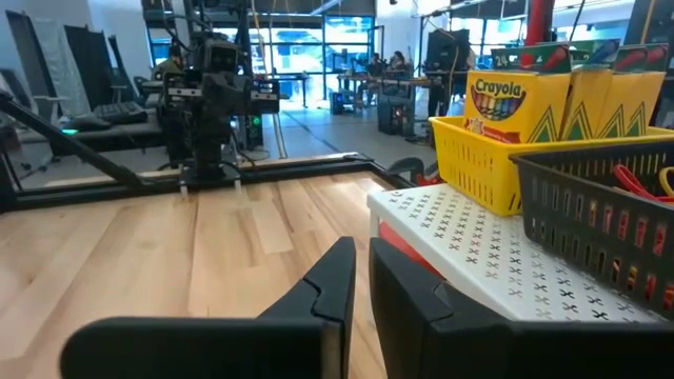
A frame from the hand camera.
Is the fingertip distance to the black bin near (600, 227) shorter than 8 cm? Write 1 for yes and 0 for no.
0
